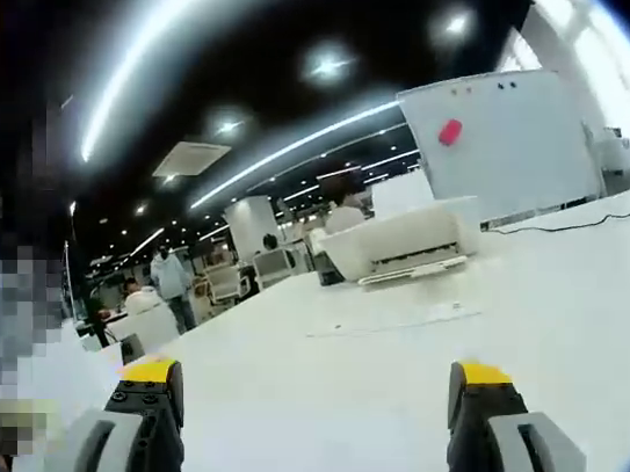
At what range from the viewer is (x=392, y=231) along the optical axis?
58.3cm

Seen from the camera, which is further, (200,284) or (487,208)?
(200,284)

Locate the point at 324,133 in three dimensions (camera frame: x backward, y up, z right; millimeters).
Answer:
(-3958, 1766, 157)

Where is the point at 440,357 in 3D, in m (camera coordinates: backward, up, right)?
(-0.211, -0.127, 0.134)

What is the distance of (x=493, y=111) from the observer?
2.196 feet

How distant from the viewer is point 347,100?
317.9cm

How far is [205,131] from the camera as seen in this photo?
2.773 meters

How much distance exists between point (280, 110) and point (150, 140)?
1746mm

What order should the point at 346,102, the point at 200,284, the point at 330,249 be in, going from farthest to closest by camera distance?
the point at 200,284
the point at 346,102
the point at 330,249

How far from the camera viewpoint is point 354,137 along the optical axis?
4.607 meters

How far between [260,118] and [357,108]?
154.0 cm

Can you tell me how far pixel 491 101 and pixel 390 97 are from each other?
3180 mm

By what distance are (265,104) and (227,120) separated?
20.03 inches

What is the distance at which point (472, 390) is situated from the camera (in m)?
0.065

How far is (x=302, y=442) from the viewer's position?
5.97 inches

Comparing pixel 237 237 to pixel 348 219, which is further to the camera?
pixel 237 237

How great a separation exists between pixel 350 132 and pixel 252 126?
206.2 cm

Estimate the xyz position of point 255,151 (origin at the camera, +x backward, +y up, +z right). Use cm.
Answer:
(-383.0, 142.5, -97.8)

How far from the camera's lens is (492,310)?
25.1cm

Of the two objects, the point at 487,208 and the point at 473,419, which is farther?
the point at 487,208

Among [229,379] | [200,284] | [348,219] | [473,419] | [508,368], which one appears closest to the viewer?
[473,419]

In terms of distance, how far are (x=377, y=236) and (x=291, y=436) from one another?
503 mm

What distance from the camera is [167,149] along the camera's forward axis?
2.694 m
